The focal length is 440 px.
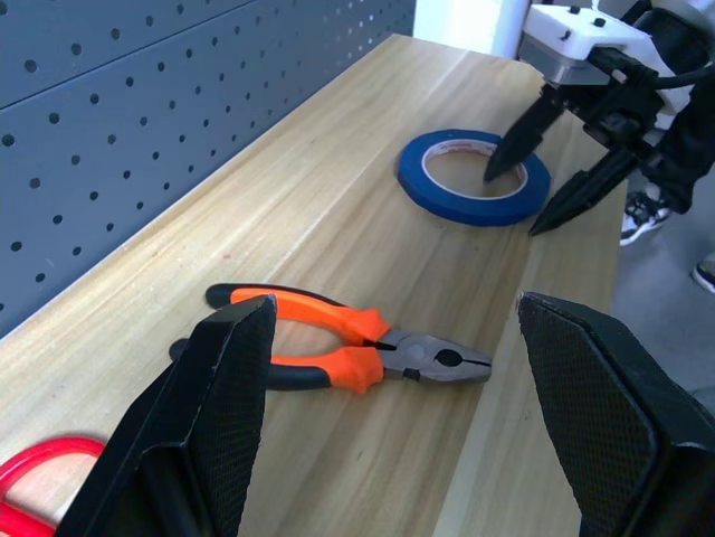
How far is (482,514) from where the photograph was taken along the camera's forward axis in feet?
0.595

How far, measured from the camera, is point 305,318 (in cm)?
24.1

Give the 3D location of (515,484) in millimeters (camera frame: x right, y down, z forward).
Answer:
(69, 92, 188)

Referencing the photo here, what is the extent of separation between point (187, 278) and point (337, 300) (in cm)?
9.2

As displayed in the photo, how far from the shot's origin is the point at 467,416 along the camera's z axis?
0.210 m

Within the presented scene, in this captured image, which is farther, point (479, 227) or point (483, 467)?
point (479, 227)

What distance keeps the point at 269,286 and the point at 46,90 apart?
147mm

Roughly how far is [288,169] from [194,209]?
0.253ft

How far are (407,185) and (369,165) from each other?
42 mm

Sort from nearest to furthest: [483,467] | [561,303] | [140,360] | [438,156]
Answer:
[561,303]
[483,467]
[140,360]
[438,156]

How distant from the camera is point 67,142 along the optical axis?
234 mm

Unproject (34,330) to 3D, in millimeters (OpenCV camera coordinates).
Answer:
(-177, 33, 240)

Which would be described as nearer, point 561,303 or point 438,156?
point 561,303

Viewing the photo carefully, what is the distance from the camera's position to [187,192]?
0.323 m

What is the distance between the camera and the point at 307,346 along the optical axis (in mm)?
235

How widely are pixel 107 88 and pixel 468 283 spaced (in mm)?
235

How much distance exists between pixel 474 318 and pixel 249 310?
0.595ft

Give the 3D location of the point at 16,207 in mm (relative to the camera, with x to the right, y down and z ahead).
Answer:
(-173, -33, 224)

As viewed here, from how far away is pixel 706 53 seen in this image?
0.747ft

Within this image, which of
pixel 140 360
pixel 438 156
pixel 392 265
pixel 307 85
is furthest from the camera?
pixel 307 85

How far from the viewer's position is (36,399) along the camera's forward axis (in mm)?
212

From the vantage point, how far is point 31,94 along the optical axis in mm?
210

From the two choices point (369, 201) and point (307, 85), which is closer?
point (369, 201)
